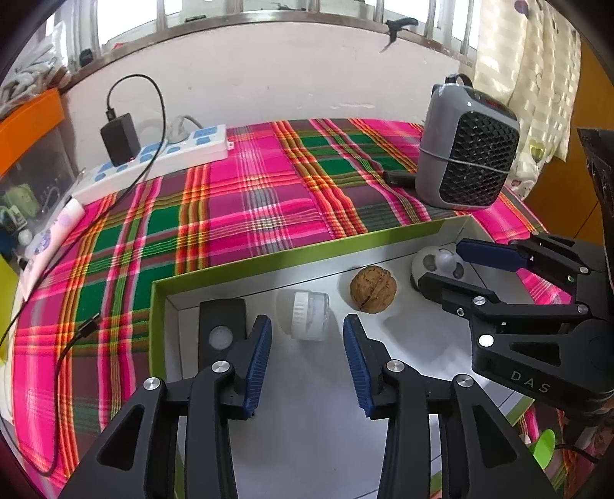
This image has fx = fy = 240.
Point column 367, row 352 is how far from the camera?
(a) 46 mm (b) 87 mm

(b) 87 mm

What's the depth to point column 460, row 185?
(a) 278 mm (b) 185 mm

(b) 185 mm

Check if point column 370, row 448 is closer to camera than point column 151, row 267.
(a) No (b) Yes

(b) Yes

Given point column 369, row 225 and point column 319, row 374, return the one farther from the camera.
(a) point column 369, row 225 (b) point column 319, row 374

(a) point column 369, row 225

